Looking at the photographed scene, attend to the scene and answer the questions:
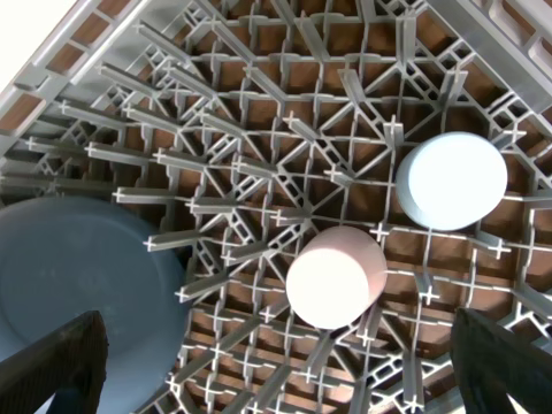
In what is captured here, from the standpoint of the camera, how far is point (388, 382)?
0.337 m

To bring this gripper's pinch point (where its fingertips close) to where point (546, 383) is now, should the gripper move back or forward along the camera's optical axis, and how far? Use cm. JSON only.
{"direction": "back", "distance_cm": 2.9}

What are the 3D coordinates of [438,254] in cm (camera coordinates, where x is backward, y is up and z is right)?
(-32.8, -4.2, 14.5)

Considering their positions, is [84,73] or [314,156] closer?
[314,156]

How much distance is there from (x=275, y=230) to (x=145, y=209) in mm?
157

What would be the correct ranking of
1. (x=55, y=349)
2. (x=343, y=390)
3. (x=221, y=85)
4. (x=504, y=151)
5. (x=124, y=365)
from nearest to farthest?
(x=55, y=349) < (x=124, y=365) < (x=504, y=151) < (x=343, y=390) < (x=221, y=85)

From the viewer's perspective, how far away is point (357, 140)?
332 mm

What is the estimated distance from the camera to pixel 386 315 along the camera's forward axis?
0.337 m

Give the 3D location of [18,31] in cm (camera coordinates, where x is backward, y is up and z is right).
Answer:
(-45.5, 21.4, -31.3)

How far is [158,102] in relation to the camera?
1.336 ft

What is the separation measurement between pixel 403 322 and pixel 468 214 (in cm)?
14.6

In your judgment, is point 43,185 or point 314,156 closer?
point 314,156

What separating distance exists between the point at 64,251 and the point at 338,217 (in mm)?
230

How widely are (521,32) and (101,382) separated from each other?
31.6 cm

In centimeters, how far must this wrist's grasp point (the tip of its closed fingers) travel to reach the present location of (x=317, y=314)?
17.0

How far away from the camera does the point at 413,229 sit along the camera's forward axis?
1.030 feet

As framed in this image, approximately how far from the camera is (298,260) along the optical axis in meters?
0.263

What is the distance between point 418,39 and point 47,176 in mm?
415

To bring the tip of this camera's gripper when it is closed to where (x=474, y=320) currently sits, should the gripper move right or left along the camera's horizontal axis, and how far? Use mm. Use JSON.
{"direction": "right", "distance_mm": 48}

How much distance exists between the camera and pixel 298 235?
35.5 centimetres

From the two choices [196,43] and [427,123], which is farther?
[196,43]

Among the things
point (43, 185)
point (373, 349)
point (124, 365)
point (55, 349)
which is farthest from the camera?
point (43, 185)

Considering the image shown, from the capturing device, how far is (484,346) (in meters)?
0.085

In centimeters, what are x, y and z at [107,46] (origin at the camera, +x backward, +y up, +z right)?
(-37.9, 16.3, -17.1)

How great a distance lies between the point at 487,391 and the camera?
3.34 inches

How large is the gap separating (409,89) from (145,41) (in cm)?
27.5

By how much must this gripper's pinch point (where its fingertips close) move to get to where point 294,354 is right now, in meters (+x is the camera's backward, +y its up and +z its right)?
(-0.275, -0.112, 0.018)
